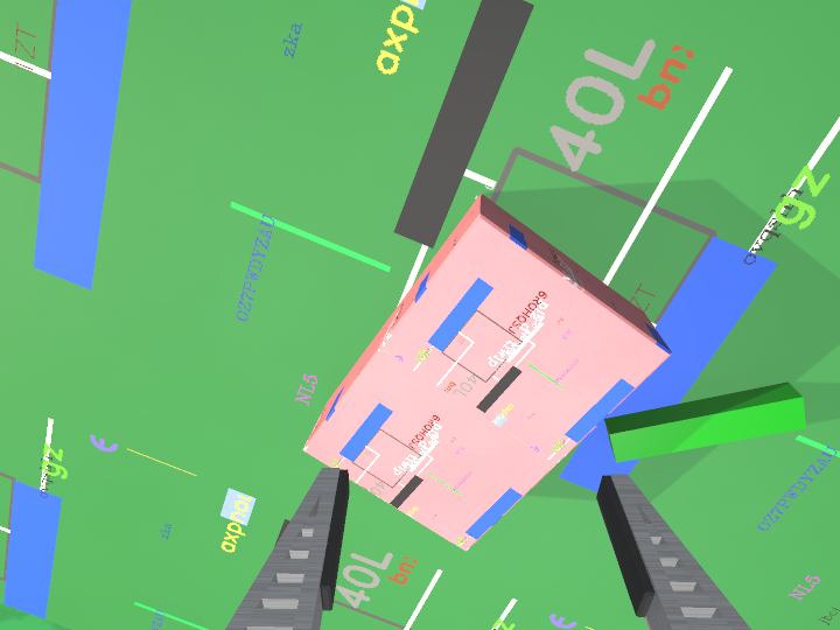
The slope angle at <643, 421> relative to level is 89 degrees.
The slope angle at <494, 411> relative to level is 0 degrees.
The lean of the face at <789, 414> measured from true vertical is 90 degrees.
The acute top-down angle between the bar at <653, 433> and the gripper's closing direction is 20 degrees.
